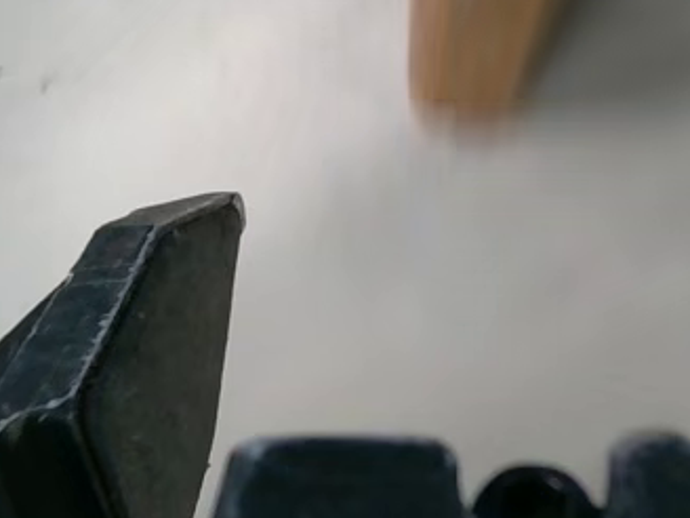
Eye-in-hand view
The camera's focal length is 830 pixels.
- What depth would a depth sensor at the camera report for the surface at [177, 470]?
(A) 281 mm
(B) 148 mm
(C) 79 mm
(D) 42 mm
- C
- Find the depth of the surface at [192, 432].
(A) 83 mm
(B) 162 mm
(C) 620 mm
(D) 317 mm
- A
- How far into the scene is the surface at [291, 116], counting from the camera?
(A) 233 mm
(B) 505 mm
- A
- What's the camera depth reading for the surface at [497, 226]?
(A) 187 mm
(B) 297 mm
(C) 470 mm
- A
- How much extra distance from the camera does the surface at [104, 89] have compared with the surface at [177, 466]?
(A) 328 mm
(B) 192 mm
- B
- Depth to the surface at [322, 68], please.
(A) 431 mm
(B) 239 mm
(C) 779 mm
(D) 1407 mm
- B
